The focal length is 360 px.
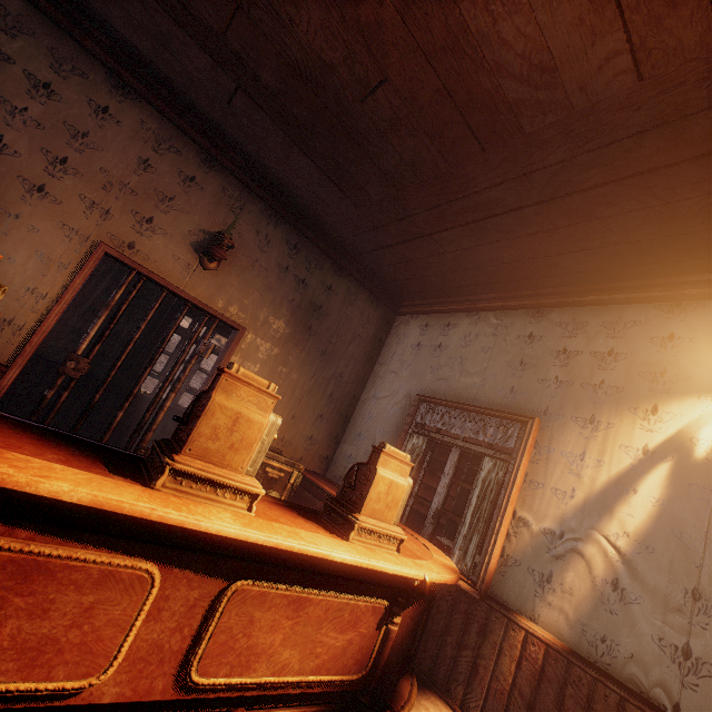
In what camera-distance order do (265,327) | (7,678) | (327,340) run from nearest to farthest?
(7,678) < (265,327) < (327,340)

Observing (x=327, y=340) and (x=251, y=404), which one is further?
(x=327, y=340)

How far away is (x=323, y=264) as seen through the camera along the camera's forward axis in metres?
5.02

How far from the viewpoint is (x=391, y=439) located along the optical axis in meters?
4.66

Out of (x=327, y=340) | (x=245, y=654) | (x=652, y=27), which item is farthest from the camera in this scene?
(x=327, y=340)

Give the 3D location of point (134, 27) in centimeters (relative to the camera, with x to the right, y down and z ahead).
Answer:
(-196, -290, 314)

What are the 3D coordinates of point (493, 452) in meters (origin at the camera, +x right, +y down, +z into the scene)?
(1.37, 0.96, 3.54)

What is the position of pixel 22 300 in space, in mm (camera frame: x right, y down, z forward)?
(-3000, -496, 3205)

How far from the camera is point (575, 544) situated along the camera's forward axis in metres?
2.77

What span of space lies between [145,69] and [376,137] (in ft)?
8.22

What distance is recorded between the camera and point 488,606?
2939 mm

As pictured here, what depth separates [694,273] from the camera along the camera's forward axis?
2986mm

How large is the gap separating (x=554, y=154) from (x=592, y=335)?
177 cm

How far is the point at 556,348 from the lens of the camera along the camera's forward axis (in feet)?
12.0

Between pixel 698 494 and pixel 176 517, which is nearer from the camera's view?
pixel 176 517

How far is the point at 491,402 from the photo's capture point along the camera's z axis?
389 cm

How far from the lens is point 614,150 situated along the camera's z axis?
7.84 feet

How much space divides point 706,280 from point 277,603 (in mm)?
3914

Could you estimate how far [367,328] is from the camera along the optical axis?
556 cm

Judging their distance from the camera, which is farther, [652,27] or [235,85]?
[235,85]

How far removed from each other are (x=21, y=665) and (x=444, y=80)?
141 inches

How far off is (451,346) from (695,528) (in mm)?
2856

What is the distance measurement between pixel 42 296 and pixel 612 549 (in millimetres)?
5194
